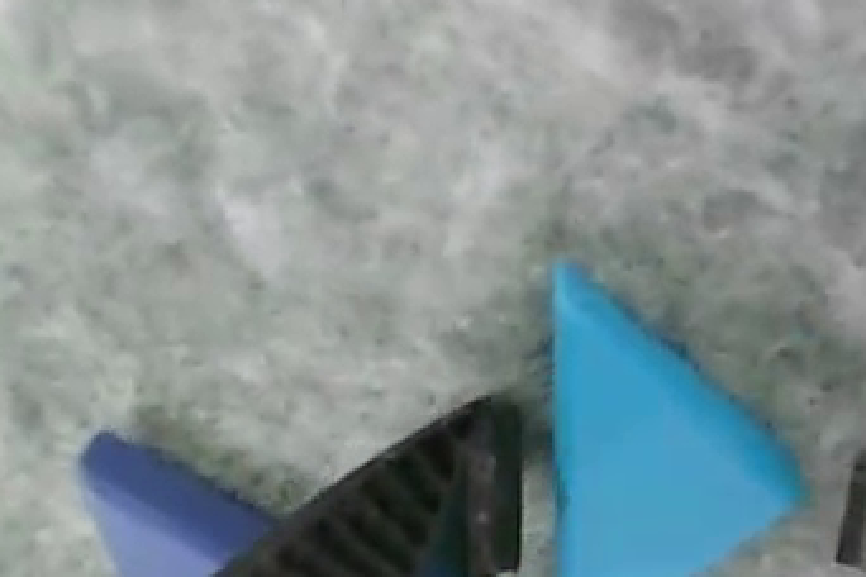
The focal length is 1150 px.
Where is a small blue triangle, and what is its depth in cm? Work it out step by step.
Position in the image: (669, 474)
Endpoints: (557, 461), (795, 459)
Size in pixels = sqrt((795 - 557)**2 + (461 - 459)**2) = 238 px
Real size ~ 2.4 cm
Depth = focal length * real size / size in pixels = 1150 * 2.4 / 238 = 11.6 cm
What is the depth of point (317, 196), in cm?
10.7
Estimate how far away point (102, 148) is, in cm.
10.6
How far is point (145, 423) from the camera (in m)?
0.120
